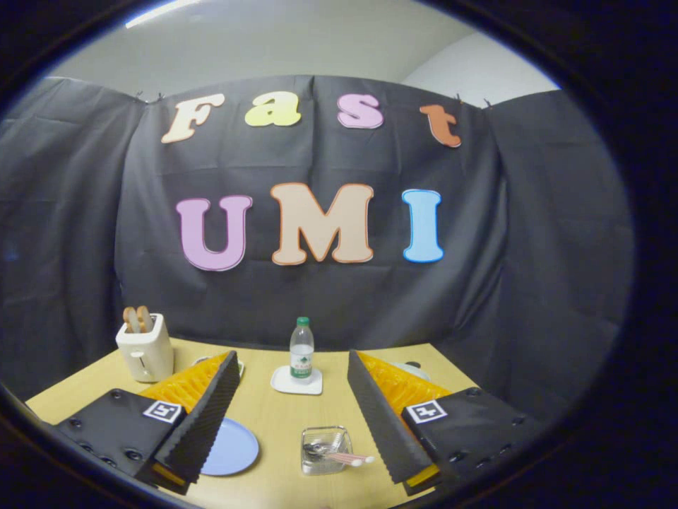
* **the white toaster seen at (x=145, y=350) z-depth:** 37 cm
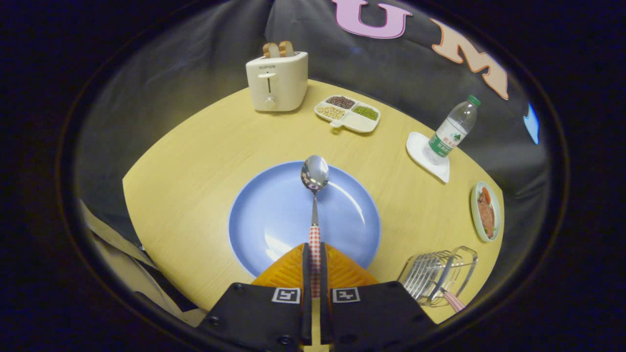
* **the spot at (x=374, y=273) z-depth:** 19 cm
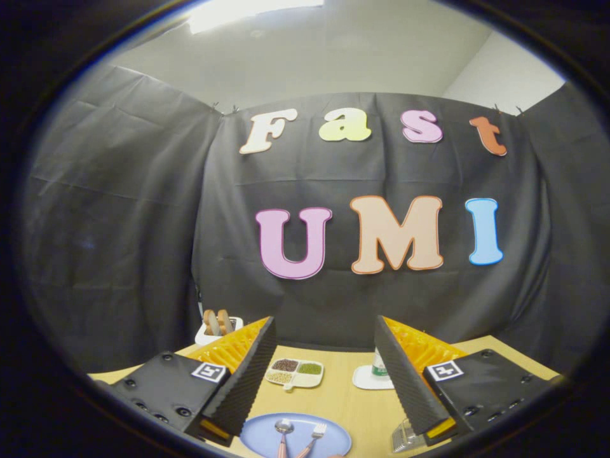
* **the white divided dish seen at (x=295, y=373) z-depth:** 46 cm
